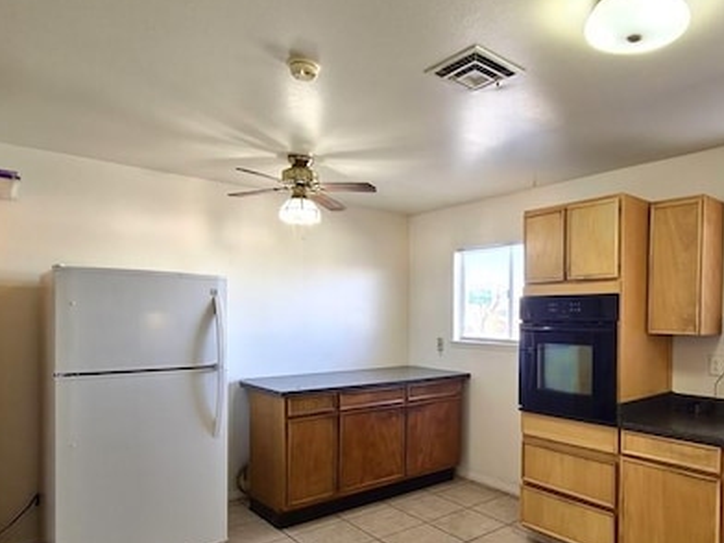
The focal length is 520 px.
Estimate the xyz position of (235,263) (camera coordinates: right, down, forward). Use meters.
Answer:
(-0.91, -0.04, 4.15)

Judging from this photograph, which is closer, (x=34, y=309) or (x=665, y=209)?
(x=665, y=209)

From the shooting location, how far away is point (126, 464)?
2.90m

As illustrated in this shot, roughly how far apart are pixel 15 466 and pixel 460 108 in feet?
10.8

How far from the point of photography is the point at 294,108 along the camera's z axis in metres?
2.63

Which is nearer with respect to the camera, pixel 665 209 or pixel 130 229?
pixel 665 209

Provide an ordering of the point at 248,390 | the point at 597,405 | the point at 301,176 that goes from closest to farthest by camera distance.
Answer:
the point at 597,405 → the point at 301,176 → the point at 248,390

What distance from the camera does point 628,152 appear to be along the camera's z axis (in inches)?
117

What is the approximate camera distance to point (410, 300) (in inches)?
199

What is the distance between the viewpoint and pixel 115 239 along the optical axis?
375cm

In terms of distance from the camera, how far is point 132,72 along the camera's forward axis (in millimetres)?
2399

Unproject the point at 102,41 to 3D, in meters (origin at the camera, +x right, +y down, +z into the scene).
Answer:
(-0.90, -0.81, 2.16)

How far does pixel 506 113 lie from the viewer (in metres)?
2.53

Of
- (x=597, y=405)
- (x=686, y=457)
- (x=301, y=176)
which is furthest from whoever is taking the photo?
(x=301, y=176)

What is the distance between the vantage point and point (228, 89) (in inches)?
97.4

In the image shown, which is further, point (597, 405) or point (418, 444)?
point (418, 444)

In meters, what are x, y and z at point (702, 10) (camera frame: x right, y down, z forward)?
(1.09, -0.83, 1.59)

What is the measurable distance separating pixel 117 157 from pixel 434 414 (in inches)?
111

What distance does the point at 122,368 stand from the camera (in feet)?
9.66

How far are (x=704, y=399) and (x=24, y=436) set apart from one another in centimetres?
403

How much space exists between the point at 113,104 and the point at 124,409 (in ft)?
4.96

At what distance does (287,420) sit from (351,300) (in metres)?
1.49

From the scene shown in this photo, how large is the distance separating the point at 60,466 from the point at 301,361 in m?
1.91
